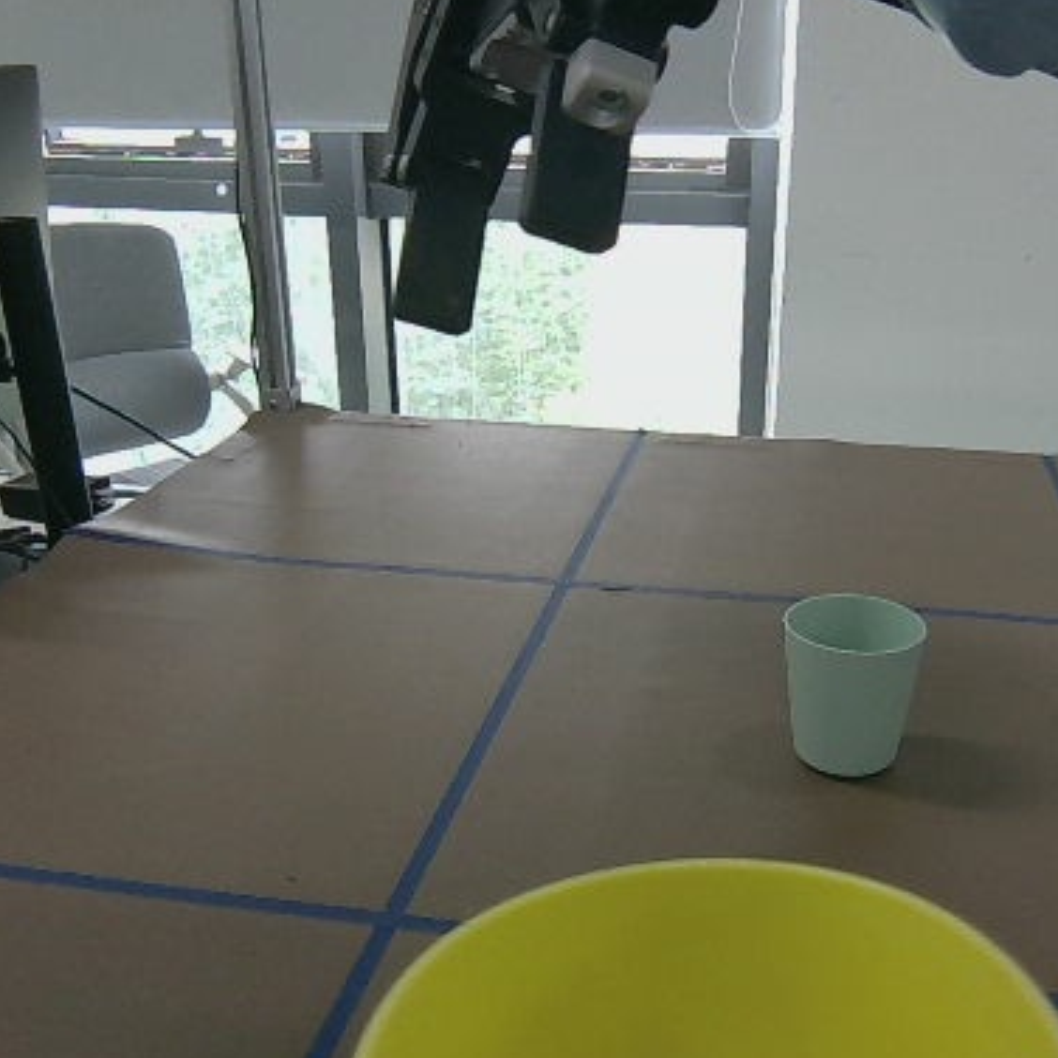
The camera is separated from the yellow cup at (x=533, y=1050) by 18.3 centimetres.
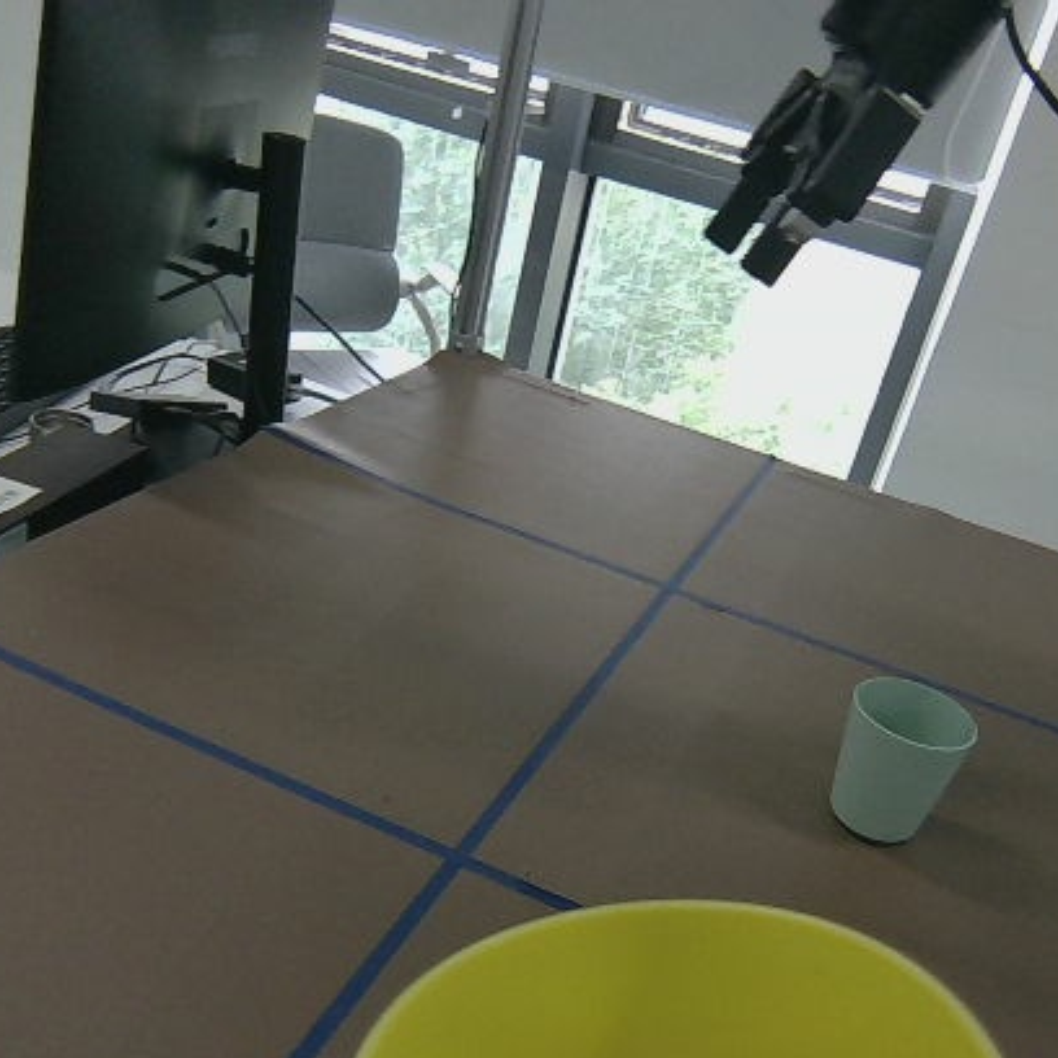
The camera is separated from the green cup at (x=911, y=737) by 77.8 centimetres.
